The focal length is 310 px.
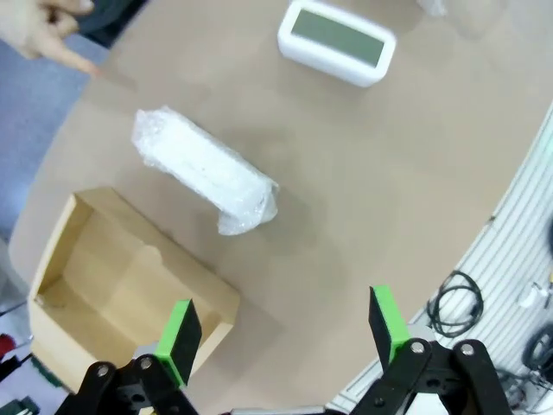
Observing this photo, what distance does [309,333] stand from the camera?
430 millimetres

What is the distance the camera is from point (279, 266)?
0.415 metres

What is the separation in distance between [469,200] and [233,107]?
0.357 metres

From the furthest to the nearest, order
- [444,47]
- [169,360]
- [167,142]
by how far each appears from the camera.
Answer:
[444,47], [167,142], [169,360]

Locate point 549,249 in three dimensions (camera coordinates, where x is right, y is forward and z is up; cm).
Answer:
(66.0, 55.6, -9.0)

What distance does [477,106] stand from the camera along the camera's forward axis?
381 millimetres

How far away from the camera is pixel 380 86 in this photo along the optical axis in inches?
14.94

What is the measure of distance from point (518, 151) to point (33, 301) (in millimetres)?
761

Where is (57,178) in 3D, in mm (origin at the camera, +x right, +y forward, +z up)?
(-339, 396, 52)

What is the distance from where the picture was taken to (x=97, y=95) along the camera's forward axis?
1.244 feet

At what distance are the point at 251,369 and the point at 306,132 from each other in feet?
1.161

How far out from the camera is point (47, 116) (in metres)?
1.242

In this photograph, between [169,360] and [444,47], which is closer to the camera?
[169,360]

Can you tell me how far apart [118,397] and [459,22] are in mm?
557

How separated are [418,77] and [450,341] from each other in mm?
536

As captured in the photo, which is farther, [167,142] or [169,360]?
[167,142]

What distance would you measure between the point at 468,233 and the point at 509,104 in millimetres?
219

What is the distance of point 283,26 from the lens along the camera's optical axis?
325 mm

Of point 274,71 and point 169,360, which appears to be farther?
point 274,71

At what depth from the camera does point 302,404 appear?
1.478ft

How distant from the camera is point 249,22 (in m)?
0.366

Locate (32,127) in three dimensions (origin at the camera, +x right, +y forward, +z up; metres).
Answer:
(-1.294, 1.247, 0.447)

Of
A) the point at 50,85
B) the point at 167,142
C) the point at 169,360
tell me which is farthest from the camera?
the point at 50,85
